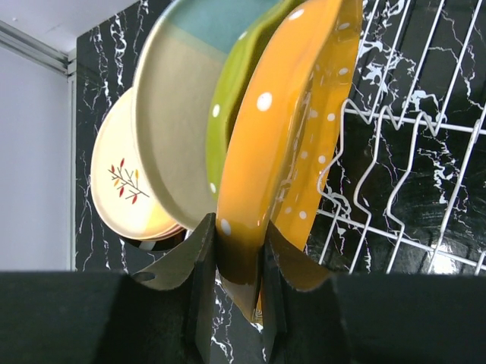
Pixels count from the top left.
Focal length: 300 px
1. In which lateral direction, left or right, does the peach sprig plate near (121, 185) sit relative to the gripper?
left
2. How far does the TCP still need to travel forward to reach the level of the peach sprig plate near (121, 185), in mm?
165
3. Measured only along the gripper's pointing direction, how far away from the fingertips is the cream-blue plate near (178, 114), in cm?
8.8
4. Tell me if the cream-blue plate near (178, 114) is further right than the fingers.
no
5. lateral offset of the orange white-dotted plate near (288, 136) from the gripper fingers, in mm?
right by 16
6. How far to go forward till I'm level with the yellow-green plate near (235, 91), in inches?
2.4
